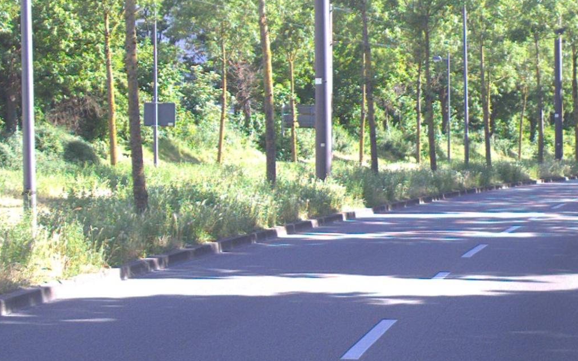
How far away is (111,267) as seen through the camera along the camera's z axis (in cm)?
2008

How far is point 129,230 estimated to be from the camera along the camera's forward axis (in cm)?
2126

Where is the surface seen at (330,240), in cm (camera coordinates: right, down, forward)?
(61, 88, 2862)

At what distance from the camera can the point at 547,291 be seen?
19.9 metres

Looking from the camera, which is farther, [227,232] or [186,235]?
[227,232]

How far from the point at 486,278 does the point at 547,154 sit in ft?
155

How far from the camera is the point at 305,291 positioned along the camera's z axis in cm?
1945

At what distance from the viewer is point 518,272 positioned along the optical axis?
880 inches

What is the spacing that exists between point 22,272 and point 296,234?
12391 millimetres

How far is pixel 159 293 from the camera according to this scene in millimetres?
19065

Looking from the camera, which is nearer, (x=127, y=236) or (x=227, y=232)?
(x=127, y=236)

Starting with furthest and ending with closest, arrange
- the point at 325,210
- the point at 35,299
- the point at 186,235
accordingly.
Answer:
the point at 325,210 > the point at 186,235 > the point at 35,299

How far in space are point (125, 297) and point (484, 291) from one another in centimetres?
381

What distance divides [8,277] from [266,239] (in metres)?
10.9

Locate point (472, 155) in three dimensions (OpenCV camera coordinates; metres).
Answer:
(5.65, -0.78, 59.67)

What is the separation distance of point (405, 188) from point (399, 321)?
26288mm

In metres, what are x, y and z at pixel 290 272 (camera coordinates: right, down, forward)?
(0.01, 1.03, 21.99)

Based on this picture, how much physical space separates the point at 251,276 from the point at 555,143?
54.9 metres

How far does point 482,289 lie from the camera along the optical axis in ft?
65.4

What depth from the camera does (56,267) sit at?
744 inches

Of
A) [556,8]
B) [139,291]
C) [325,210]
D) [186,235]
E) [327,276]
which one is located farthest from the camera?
[556,8]

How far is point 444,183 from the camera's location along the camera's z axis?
48.8 metres

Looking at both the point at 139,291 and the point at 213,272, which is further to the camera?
the point at 213,272
